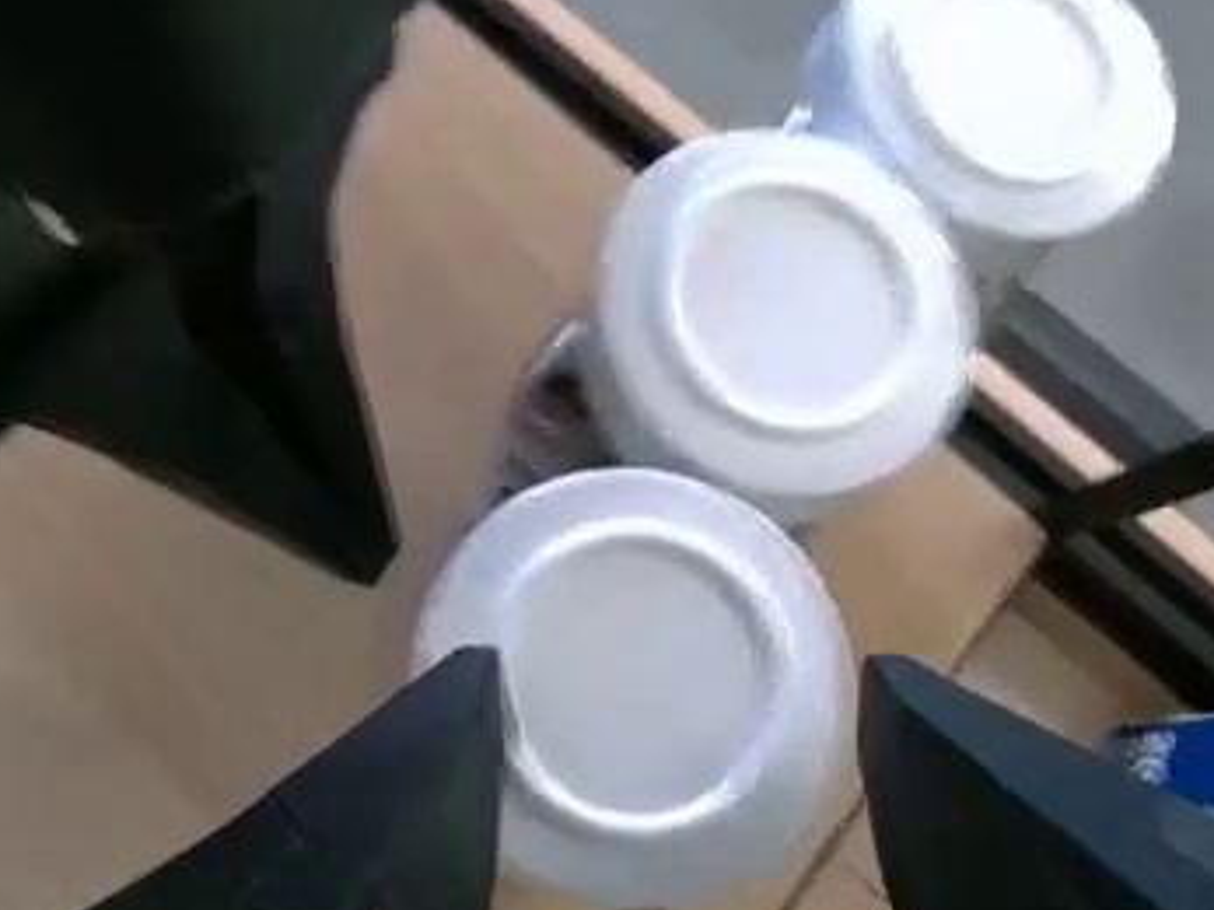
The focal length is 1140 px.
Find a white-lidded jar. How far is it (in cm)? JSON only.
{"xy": [648, 603], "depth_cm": 11.8}
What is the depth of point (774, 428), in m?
0.12
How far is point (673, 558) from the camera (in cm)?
11.9
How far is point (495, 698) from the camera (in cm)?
9.8
